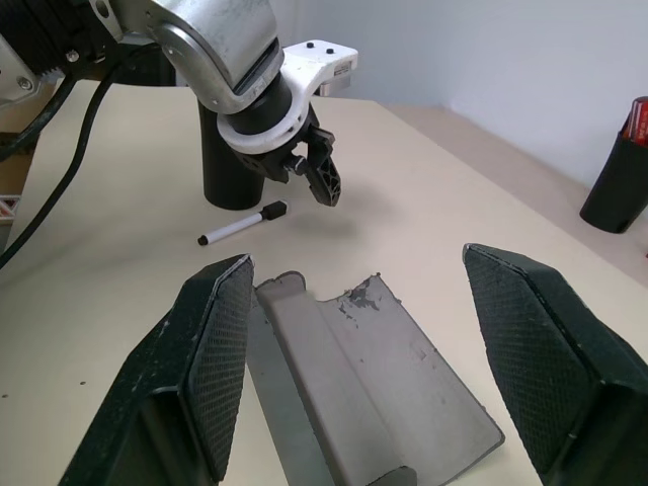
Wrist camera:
In this image, the depth of the white marker at (243, 224) is roughly 38.2 centimeters.
Between point (179, 442) and point (262, 365), the object deeper in the scene is point (262, 365).
In this image, the depth of point (275, 42) is roughly 24.8 centimeters.
Of point (400, 457) and point (392, 362), the more remote from the camera is point (392, 362).
Point (277, 112) is at a depth of 27.6 centimeters.
Point (206, 87) appears at a camera distance of 23.3 centimeters.
The distance of point (206, 87) from the white marker at (243, 224) is about 16.6 centimeters.
